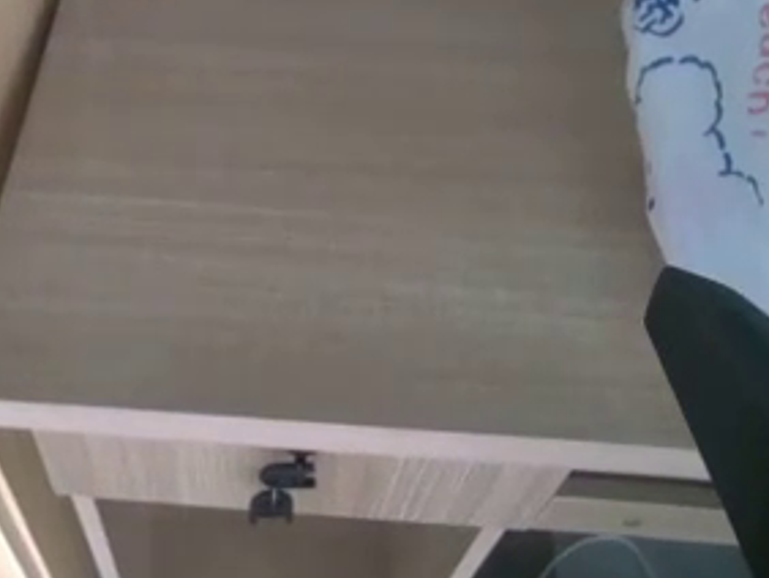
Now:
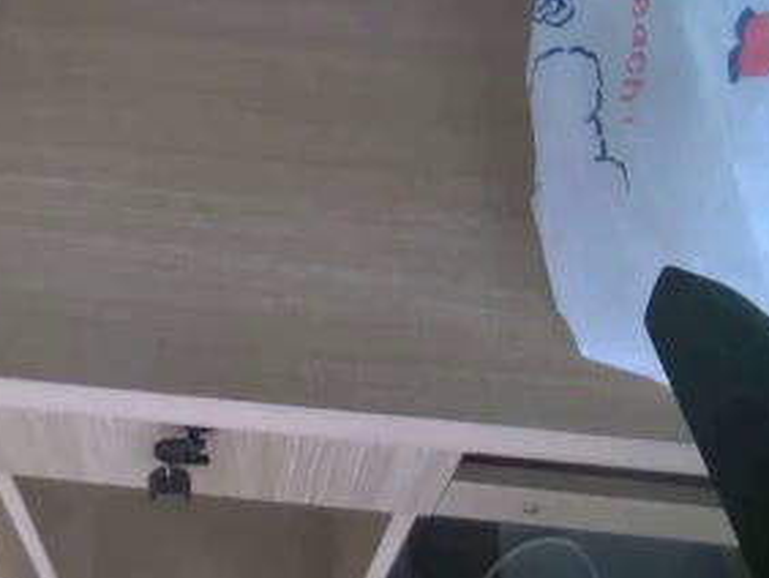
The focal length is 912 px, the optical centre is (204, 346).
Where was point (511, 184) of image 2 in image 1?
[611, 193]
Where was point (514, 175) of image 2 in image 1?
[613, 185]
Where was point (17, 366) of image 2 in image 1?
[115, 394]
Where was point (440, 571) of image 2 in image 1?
[504, 576]
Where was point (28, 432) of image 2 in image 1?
[124, 457]
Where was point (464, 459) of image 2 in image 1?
[572, 476]
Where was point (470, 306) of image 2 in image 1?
[583, 324]
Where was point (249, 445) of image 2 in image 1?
[352, 467]
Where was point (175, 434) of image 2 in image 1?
[282, 459]
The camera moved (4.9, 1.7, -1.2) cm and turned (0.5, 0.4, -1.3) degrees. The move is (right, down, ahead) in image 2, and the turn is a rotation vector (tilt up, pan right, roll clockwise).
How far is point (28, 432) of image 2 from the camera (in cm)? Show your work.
Same point in image 1: (124, 457)
Lens distortion: small
With the camera's turn undone = (124, 457) rotated by (-0.5, -0.4, 1.3) degrees = (115, 463)
Disparity in x = 115 - 28 = 87 px
Pixels from centre = 115 - 204 = -89 px
Depth = (focal length * move right - pixels from centre * move ahead) / disparity = (912 * 4.9 - (-89) * (-1.2)) / 87 = (4468.8 - 106.8) / 87 = 4362 / 87 = 50.1 cm
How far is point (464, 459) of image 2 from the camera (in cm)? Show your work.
Same point in image 1: (572, 476)
Lens distortion: small
With the camera's turn undone = (572, 476) rotated by (-0.5, -0.4, 1.3) degrees = (562, 492)
Disparity in x = 562 - 464 = 98 px
Pixels from centre = 562 - 204 = 358 px
Depth = (focal length * move right - pixels from centre * move ahead) / disparity = (912 * 4.9 - 358 * (-1.2)) / 98 = (4468.8 - (-429.6)) / 98 = 4898.4 / 98 = 50.0 cm
